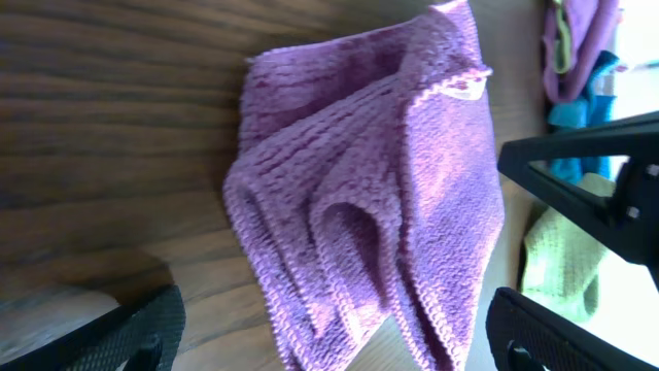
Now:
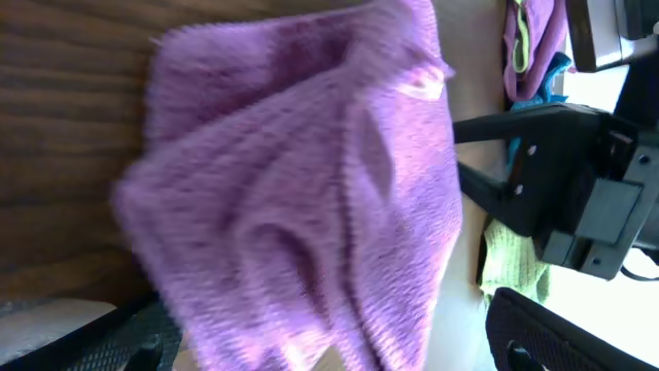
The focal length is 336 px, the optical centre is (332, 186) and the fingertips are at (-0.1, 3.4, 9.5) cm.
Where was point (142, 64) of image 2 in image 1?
[238, 80]
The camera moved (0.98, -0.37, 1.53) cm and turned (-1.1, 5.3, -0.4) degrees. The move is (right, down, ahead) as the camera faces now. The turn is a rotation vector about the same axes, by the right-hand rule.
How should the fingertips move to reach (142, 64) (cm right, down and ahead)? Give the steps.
Same point in image 1: (238, 80)
Lens distortion: small
Without the rotation = (238, 80) rotated by (1.1, -5.3, 0.4) degrees = (204, 69)
Parallax in x = 204 - 142 = 62 px
Pixels from centre = 204 - 332 = -128 px
Depth = (focal length * move right - pixels from centre * move ahead) / parallax = (336 * 0.98 - (-128) * 1.53) / 62 = (329.28 - (-195.84)) / 62 = 525.12 / 62 = 8.5 cm
Right of the camera = (x - centre x) * depth / focal length = (142 - 332) * 8.5 / 336 = -4.8 cm
Down from the camera = (y - centre y) * depth / focal length = (64 - 186) * 8.5 / 336 = -3.1 cm
From the fingertips = (right, down, depth) - fingertips = (-4.8, -3.1, 8.5) - (-0.1, 3.4, 9.5) = (-4.7, -6.5, -1.0) cm
Between the fingers? no
